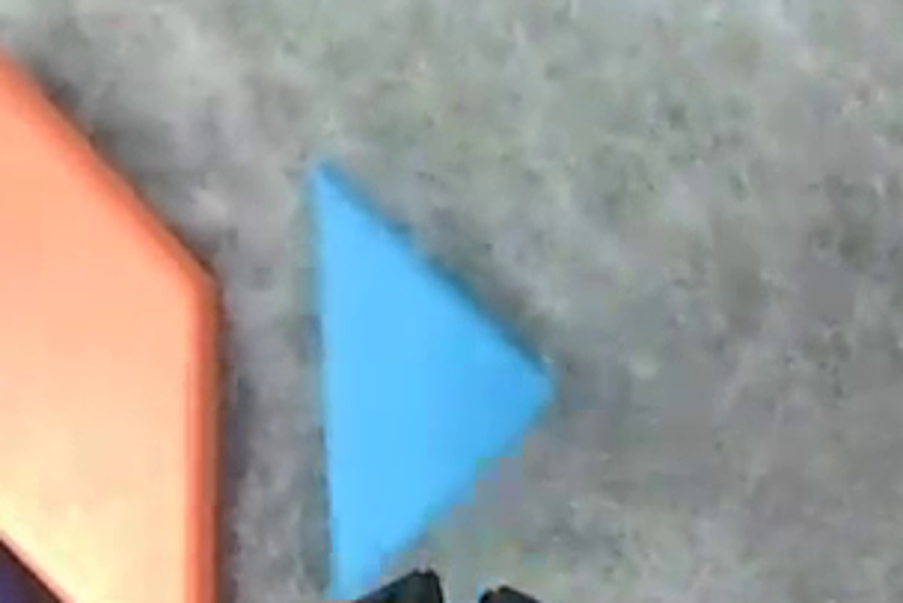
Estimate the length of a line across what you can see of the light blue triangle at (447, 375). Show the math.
Real size ~ 2.3 cm
Endpoints: (321, 383), (546, 370)
Apparent size = sqrt((546 - 321)**2 + (383 - 370)**2) = 225 px
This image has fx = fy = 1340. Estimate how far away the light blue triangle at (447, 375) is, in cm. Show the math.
Distance = focal length * real size / apparent size = 1340 * 2.3 / 225 = 13.7 cm
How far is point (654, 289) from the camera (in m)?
0.145
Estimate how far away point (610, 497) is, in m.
0.149
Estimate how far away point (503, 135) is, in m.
0.142
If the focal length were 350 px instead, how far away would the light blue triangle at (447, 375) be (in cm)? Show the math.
Distance = focal length * real size / apparent size = 350 * 2.3 / 225 = 3.6 cm
